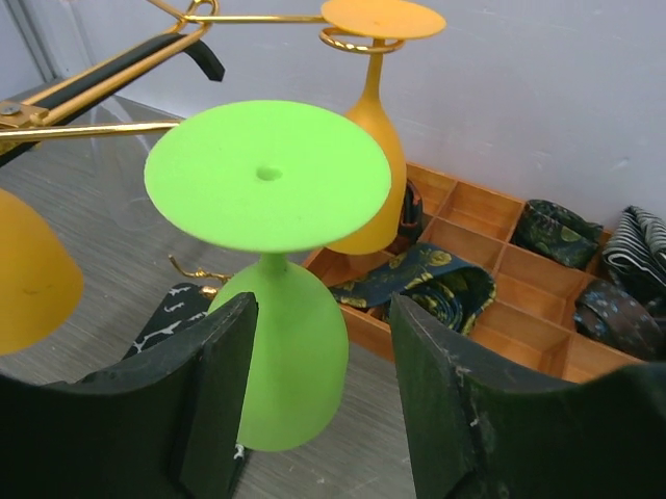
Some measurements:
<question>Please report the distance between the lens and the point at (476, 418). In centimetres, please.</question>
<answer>6.6 centimetres</answer>
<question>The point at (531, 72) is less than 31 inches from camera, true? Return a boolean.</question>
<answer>true</answer>
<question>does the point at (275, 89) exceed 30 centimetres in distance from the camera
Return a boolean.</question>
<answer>true</answer>
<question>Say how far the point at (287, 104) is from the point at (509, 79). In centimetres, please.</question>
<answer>37.5 centimetres</answer>
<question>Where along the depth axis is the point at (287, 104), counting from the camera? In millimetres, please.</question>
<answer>156 millimetres</answer>
